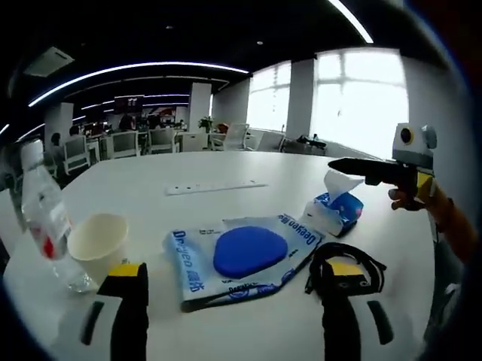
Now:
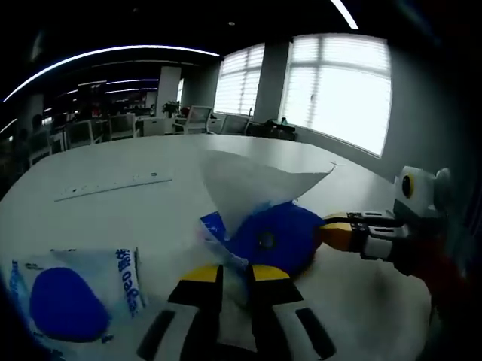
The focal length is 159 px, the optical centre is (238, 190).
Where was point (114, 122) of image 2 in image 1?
[154, 135]
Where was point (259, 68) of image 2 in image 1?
[288, 85]
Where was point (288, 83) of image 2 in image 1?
[316, 100]
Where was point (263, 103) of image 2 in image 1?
[294, 119]
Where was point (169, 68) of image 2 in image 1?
[199, 84]
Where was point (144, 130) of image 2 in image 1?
[183, 144]
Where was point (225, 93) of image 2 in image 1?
[256, 110]
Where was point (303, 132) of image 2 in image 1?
[334, 147]
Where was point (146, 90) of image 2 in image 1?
[177, 105]
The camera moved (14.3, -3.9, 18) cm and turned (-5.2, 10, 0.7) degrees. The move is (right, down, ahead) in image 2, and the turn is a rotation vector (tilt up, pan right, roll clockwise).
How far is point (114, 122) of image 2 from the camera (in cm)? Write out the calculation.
In image 1: (154, 135)
Lens distortion: too large to triangulate
Depth by eye ~ 172.9 cm
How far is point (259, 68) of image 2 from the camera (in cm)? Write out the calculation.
In image 1: (288, 85)
Lens distortion: too large to triangulate
Depth by eye ~ 253.8 cm
